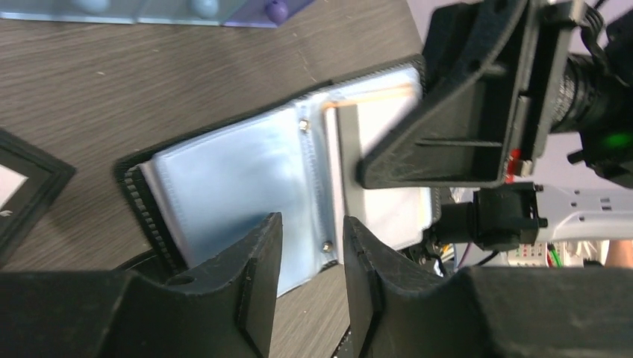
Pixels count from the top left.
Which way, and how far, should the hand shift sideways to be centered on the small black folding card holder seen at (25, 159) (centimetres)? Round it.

Left: 14 centimetres.

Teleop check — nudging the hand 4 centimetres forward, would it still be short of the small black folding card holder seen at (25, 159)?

No.

